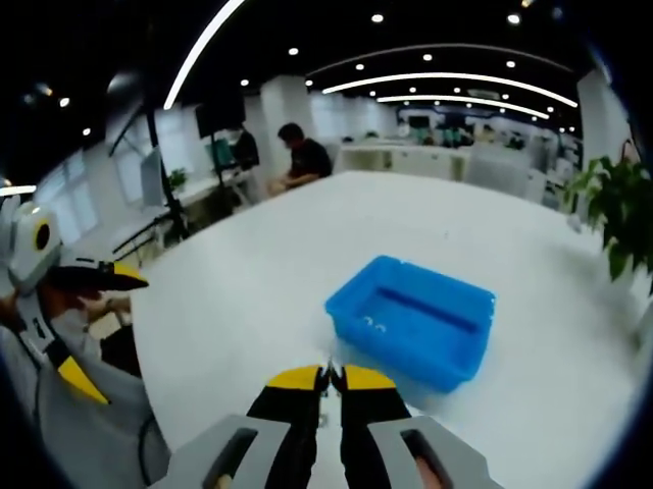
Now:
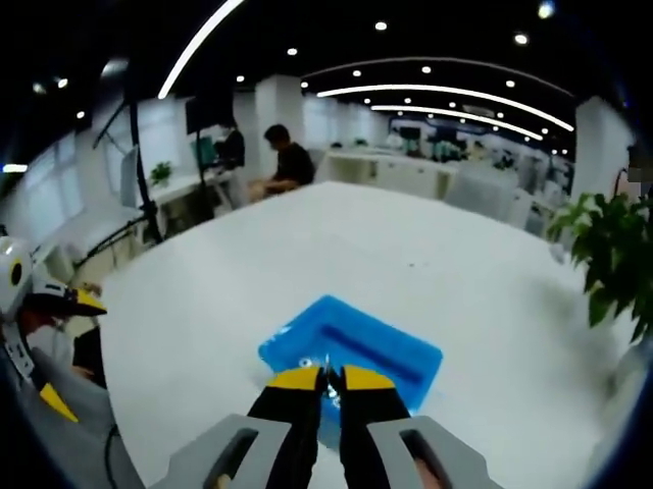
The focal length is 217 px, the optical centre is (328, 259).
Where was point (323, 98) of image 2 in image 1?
[329, 94]
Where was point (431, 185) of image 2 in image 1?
[446, 170]
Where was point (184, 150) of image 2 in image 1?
[197, 155]
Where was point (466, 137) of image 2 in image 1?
[475, 121]
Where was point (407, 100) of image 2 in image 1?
[412, 89]
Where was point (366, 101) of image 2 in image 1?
[372, 94]
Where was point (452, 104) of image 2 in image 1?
[457, 89]
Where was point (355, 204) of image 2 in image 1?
[378, 188]
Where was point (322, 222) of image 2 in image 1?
[350, 205]
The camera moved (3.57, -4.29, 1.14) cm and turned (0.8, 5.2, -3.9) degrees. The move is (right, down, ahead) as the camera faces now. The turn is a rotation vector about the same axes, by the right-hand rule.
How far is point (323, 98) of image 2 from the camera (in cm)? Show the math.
In image 1: (329, 94)
Lens distortion: too large to triangulate
Estimated depth ≈ 425.5 cm
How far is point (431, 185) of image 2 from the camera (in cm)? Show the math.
In image 1: (446, 170)
Lens distortion: too large to triangulate
Estimated depth ≈ 216.0 cm
